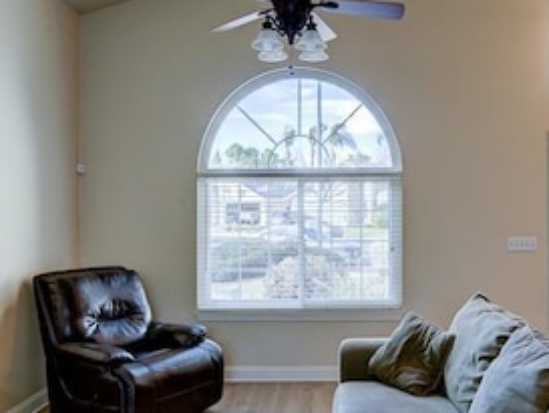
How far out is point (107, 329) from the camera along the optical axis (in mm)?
4565

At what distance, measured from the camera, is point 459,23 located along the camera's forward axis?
5.09m

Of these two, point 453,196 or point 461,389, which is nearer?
point 461,389

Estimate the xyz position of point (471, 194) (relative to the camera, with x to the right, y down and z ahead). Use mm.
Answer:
(1694, -104, 5087)

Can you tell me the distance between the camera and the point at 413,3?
5114mm

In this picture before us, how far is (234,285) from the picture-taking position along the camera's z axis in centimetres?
527

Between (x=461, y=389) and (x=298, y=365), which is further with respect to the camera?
(x=298, y=365)

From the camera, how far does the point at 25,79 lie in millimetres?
4569

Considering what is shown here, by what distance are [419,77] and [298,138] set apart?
116cm

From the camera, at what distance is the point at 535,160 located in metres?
5.04

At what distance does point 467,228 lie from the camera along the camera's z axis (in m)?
5.09

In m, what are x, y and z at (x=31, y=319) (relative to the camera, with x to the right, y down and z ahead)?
(-1.79, 0.83, 4.67)

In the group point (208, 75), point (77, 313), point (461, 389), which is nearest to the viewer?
point (461, 389)

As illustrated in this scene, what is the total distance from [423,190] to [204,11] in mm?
2441

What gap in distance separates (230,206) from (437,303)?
1954 mm

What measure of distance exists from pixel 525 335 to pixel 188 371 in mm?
2398

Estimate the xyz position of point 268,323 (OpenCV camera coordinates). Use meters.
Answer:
(-0.04, 0.99, 5.21)

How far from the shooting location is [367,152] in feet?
17.0

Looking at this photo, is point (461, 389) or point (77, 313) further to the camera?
point (77, 313)

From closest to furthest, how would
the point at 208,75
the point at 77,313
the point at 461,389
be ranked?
the point at 461,389, the point at 77,313, the point at 208,75

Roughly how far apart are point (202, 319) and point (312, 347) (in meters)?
0.97

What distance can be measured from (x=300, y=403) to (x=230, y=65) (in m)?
2.83

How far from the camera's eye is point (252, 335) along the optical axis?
17.2 ft
